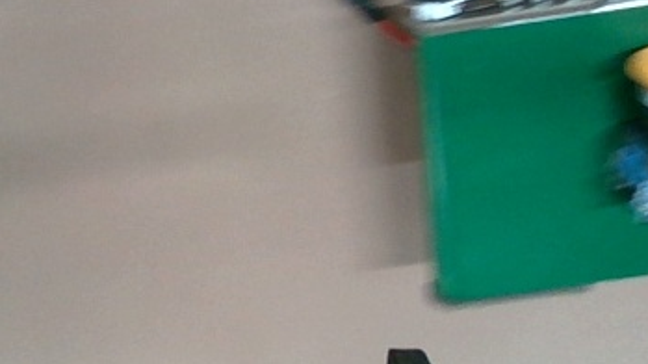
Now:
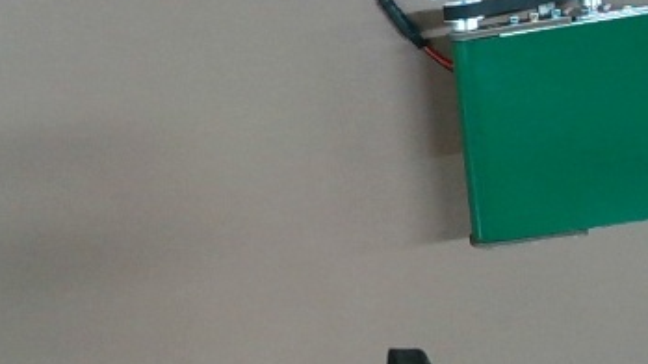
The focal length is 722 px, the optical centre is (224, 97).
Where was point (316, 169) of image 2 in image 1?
[227, 182]
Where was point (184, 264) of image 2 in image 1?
[58, 298]
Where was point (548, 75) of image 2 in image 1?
[555, 84]
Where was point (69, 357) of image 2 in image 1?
out of view
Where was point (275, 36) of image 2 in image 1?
[163, 5]
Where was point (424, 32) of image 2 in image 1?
out of view
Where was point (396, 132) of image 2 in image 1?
[336, 134]
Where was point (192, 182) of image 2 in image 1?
[58, 201]
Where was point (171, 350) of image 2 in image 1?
out of view
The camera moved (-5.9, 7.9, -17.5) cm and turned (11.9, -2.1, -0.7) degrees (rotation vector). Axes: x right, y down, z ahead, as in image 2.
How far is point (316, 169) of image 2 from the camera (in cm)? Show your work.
Match in image 1: (227, 182)
Lens distortion: small
Corrected for the turn = (227, 182) rotated by (-11.9, 2.1, 0.7) degrees = (252, 341)
Shift in y = 341 - 169 = 172 px
Pixels from centre = 341 - 97 = 244 px
Depth = (focal length * move down - pixels from centre * move ahead) / shift = (722 * 7.9 - 244 * (-17.5)) / 172 = (5703.8 - (-4270)) / 172 = 9973.8 / 172 = 58.0 cm
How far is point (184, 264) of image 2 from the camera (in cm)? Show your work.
Match in image 1: (58, 298)
Lens distortion: small
Corrected for the turn = (58, 298) rotated by (-11.9, 2.1, 0.7) degrees = (69, 468)
Shift in y = 468 - 264 = 204 px
Pixels from centre = 468 - 97 = 371 px
Depth = (focal length * move down - pixels from centre * move ahead) / shift = (722 * 7.9 - 371 * (-17.5)) / 204 = (5703.8 - (-6492.5)) / 204 = 12196.3 / 204 = 59.8 cm
